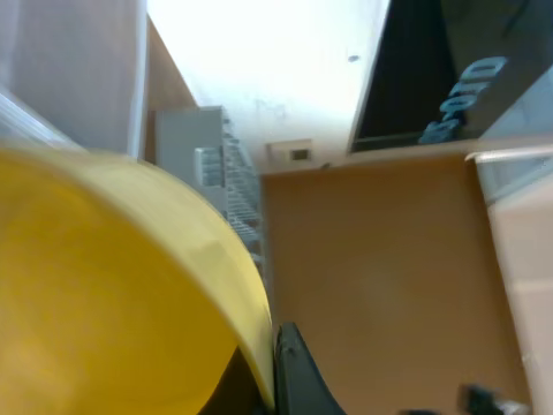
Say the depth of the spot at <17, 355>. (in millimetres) 124 mm.
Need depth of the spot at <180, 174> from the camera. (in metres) 0.541 m.
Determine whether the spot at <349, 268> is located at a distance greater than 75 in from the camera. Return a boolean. False
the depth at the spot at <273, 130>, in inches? 38.6 in.
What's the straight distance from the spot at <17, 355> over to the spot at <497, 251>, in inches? 51.5 in.
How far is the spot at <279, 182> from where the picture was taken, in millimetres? 1246 mm.
